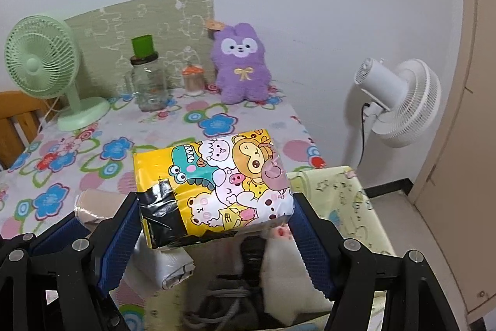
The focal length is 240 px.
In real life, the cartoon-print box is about 7.2 cm long.
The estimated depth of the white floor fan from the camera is 51.6 cm.
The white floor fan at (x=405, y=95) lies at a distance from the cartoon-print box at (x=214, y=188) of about 68.5 cm.
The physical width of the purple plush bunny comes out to 12.0 cm.
